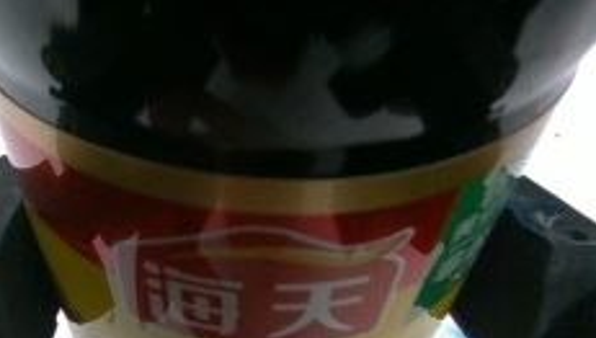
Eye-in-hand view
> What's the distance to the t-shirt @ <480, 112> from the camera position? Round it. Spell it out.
not in this picture
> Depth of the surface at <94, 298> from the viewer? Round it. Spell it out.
seven centimetres
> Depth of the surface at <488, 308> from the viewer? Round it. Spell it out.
ten centimetres
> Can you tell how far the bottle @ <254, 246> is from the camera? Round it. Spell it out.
six centimetres
